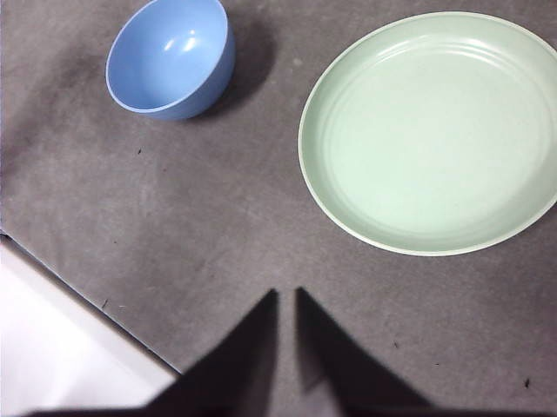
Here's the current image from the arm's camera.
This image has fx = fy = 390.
Splitting the image down the middle and listing items per half, on which half's list, left or right, does the green plate near (x=428, y=147) not appear?
Answer: Left.
If this photo were flipped top to bottom, which half would the blue bowl near (x=171, y=56) appear in, right or left?
Answer: Left.
